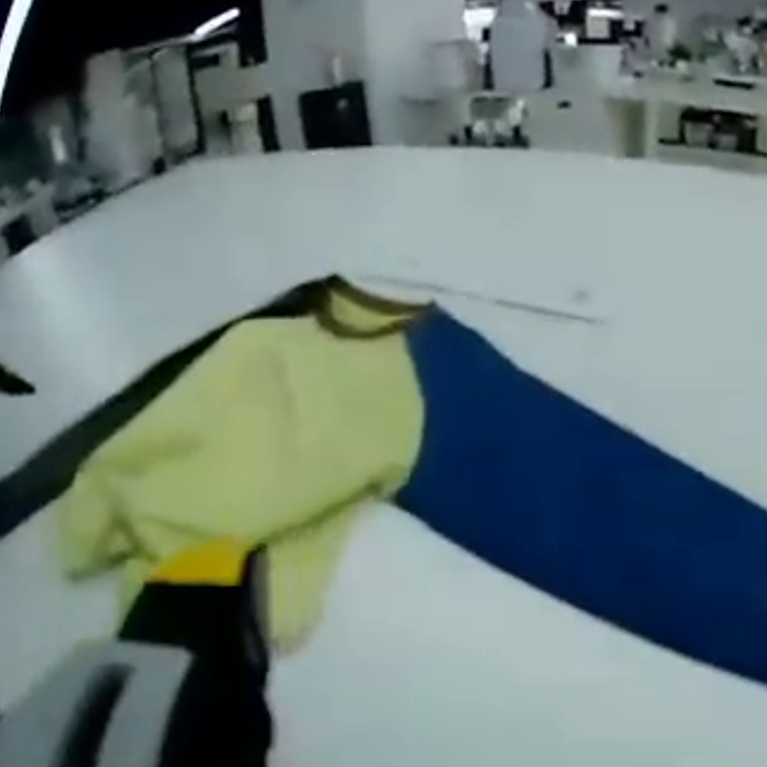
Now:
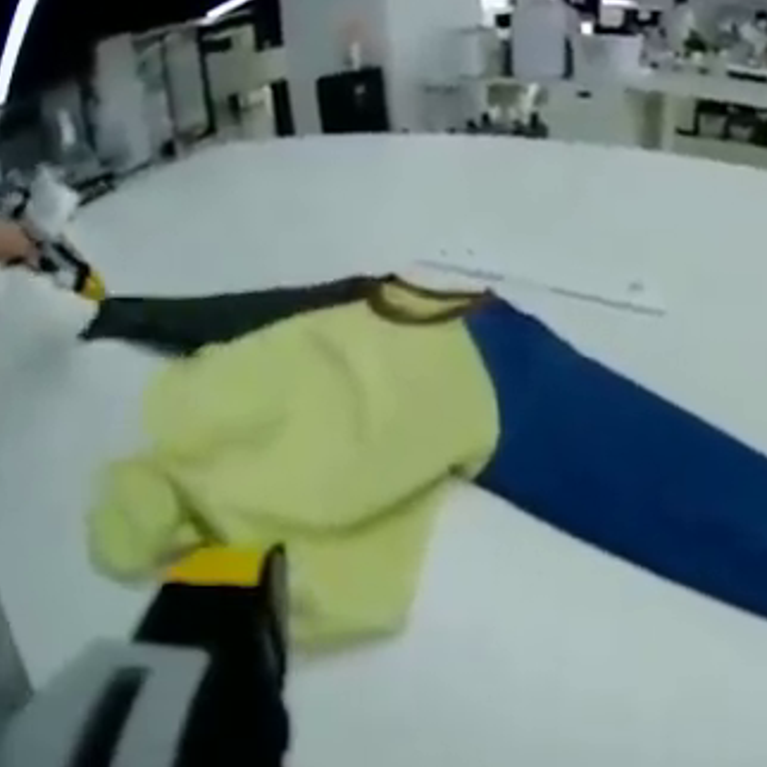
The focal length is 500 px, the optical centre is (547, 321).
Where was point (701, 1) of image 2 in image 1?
[683, 9]
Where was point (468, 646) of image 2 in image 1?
[369, 664]
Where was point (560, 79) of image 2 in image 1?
[541, 91]
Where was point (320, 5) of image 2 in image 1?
[302, 21]
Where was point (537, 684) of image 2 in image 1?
[433, 707]
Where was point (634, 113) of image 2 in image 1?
[616, 122]
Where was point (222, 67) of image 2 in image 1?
[211, 84]
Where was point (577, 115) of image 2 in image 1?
[558, 126]
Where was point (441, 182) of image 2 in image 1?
[405, 195]
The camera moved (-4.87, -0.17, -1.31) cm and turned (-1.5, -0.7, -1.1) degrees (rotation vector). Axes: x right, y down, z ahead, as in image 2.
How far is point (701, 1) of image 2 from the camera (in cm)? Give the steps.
Match in image 1: (683, 9)
Lens distortion: too large to triangulate
Estimated depth ≈ 524.4 cm
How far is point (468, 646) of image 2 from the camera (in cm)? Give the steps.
Match in image 1: (369, 664)
Lens distortion: too large to triangulate
Estimated depth ≈ 21.0 cm
